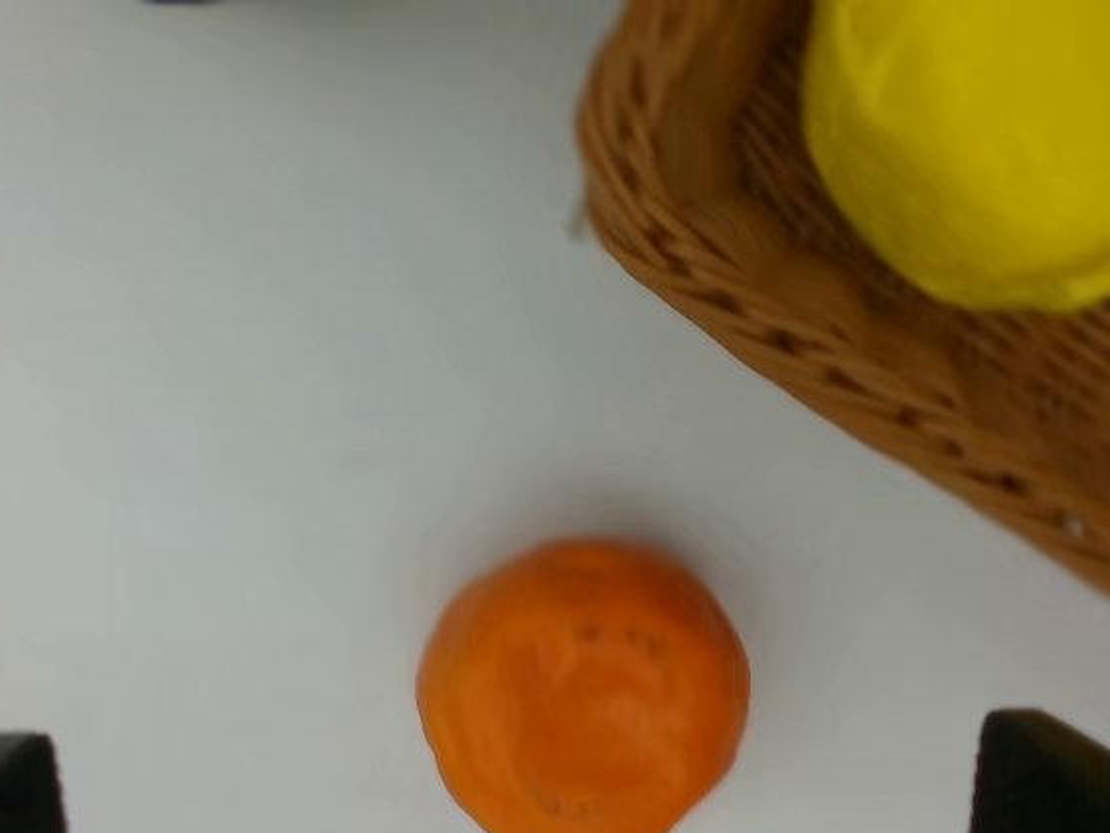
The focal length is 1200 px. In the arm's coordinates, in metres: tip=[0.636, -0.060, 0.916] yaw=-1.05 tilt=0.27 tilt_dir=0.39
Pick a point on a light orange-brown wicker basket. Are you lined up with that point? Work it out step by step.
Light orange-brown wicker basket: at (1006, 379)
Spot straight below the gripper: (443, 499)
Offset right in the picture ≈ 0.133 m
Offset up in the picture ≈ 0.031 m
Picture right, in the arm's axes = (cos(yaw), sin(yaw)) = (cos(-1.05), sin(-1.05)) = (0.498, -0.867)
Picture up, in the arm's axes = (-sin(yaw), cos(yaw)) = (0.867, 0.498)
Move = offset right × picture right + offset up × picture up = 0.133 × (0.498, -0.867) + 0.031 × (0.867, 0.498) = (0.093, -0.100) m
Target = tip + move = (0.636, -0.060) + (0.093, -0.100) = (0.729, -0.160) m
Distance to move = √(0.093² + (-0.100)²) = 0.137 m
Lined up (within 0.02 m)? 0.137 ≥ 0.02, so no
